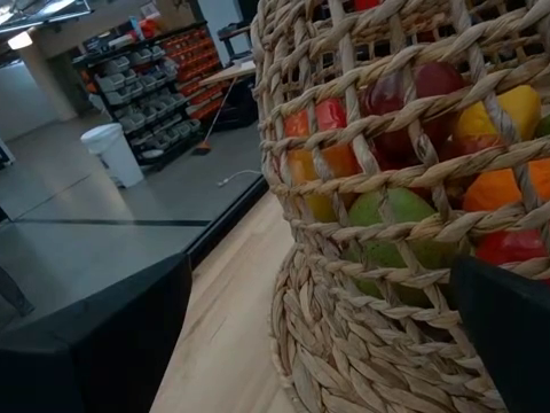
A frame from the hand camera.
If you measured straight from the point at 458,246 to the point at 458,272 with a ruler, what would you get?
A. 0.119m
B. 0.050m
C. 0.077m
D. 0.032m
B.

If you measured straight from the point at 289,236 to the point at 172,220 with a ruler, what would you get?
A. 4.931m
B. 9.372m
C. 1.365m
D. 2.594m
D.

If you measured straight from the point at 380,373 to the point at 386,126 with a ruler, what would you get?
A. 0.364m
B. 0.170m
B.

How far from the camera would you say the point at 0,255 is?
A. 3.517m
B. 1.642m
A.

